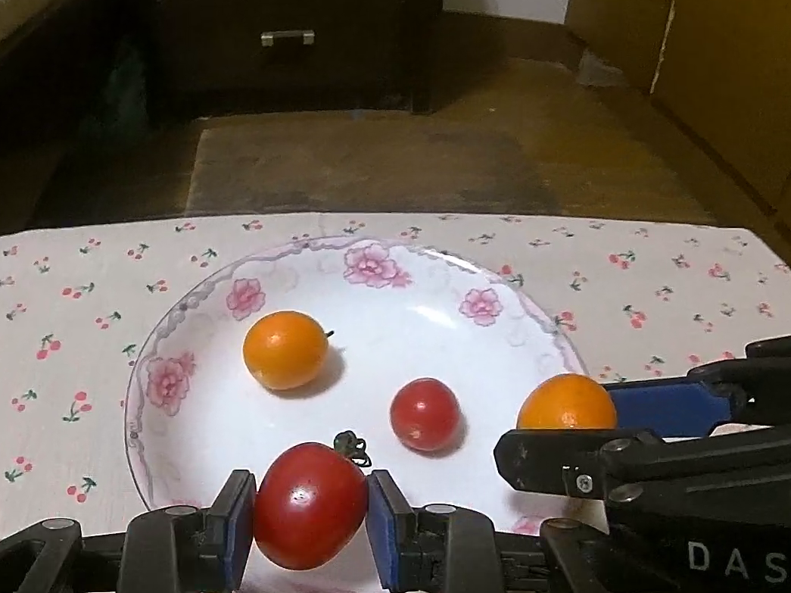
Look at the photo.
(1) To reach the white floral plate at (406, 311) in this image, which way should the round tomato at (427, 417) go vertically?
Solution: up
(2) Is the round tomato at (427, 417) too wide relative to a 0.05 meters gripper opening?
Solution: No
